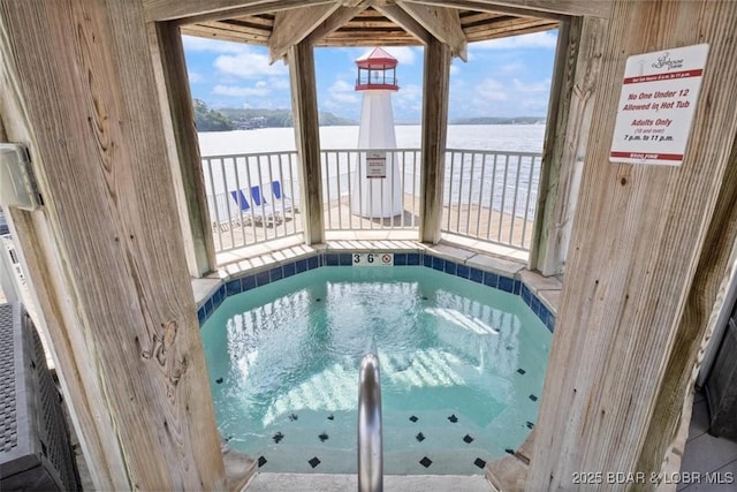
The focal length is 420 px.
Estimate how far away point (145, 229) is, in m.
1.694
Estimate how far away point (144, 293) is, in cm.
171.5
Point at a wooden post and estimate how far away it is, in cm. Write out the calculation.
Location: (567, 139)
Endpoints: (546, 275), (585, 17)
Size in pixels = sqrt((585 - 546)**2 + (275 - 17)**2) = 261 px
True size ~ 229.4 cm
Distance from the camera = focal length * true size / size in pixels = 420 * 229.4 / 261 = 369.1 cm
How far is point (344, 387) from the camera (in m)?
3.264
